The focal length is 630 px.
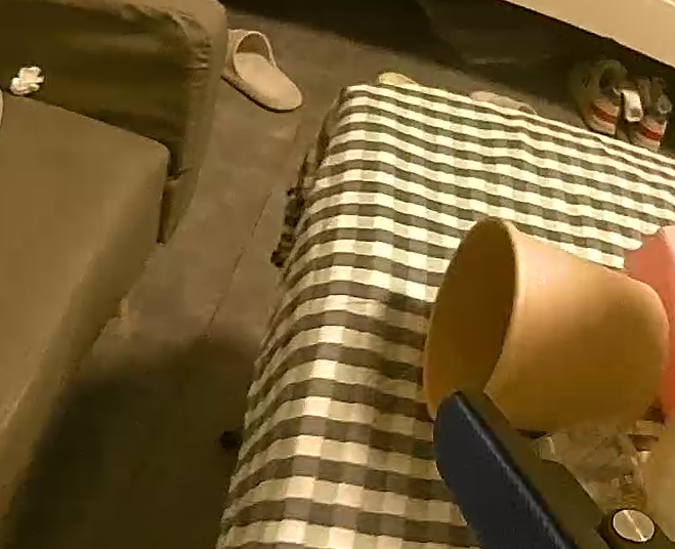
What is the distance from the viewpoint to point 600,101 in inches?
54.67

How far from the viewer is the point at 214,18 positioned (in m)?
0.60

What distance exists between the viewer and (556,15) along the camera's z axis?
3.951 ft

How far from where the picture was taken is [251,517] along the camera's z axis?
0.804ft

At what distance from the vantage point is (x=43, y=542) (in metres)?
0.64

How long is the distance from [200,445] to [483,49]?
1.21 metres

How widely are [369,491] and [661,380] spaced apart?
135mm

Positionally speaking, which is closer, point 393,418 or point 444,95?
point 393,418

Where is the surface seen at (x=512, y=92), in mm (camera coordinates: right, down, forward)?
(436, -416, 1434)

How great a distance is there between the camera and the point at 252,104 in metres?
1.19

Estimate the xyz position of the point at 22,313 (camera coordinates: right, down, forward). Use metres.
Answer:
(-0.264, 0.038, 0.485)

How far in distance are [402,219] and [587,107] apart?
1277 millimetres

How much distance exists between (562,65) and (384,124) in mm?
1373

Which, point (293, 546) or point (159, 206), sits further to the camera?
point (159, 206)

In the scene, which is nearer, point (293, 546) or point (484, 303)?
point (293, 546)

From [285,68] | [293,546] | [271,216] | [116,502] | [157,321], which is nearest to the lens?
[293,546]

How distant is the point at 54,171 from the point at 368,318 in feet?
1.40

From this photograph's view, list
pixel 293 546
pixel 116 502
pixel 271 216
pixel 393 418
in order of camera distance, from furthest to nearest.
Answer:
pixel 271 216
pixel 116 502
pixel 393 418
pixel 293 546

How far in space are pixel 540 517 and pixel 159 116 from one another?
0.64 metres

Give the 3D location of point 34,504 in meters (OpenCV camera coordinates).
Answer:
(-0.345, 0.286, 0.658)

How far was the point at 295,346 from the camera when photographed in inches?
11.63

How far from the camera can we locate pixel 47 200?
0.56 metres

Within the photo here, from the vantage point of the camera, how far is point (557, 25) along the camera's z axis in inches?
58.66
